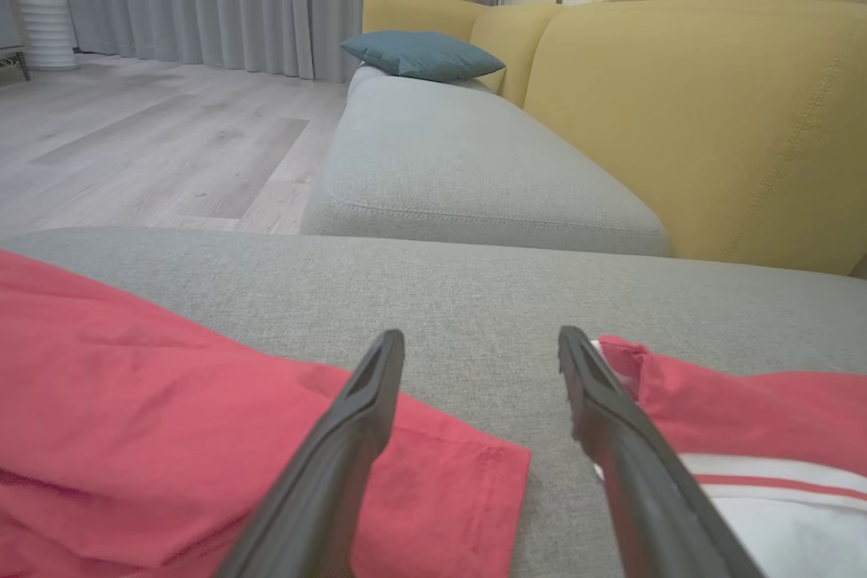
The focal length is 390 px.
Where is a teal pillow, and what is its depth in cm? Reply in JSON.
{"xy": [419, 54], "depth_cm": 137.1}
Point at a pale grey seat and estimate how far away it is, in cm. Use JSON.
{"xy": [302, 295], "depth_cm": 25.4}
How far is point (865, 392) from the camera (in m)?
0.215
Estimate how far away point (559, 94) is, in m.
1.142
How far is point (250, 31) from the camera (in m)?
2.808
